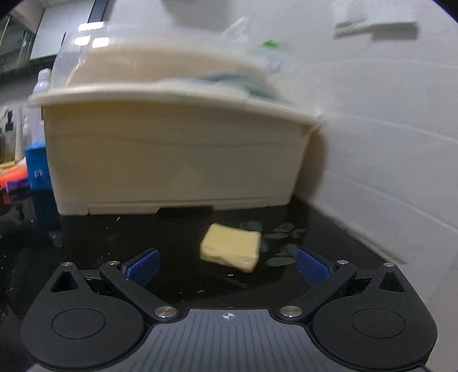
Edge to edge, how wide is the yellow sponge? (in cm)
5.5cm
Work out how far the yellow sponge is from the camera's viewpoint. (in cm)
19.6cm
